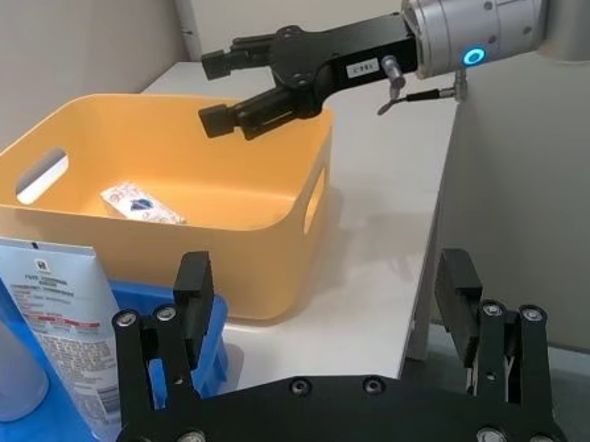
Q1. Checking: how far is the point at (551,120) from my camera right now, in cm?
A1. 80.4

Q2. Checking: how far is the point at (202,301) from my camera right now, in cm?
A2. 16.4

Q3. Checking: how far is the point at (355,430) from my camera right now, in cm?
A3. 11.1

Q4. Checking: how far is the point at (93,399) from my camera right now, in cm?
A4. 33.6

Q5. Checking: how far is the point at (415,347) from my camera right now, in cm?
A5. 119.7

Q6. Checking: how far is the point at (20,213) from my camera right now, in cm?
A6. 42.5

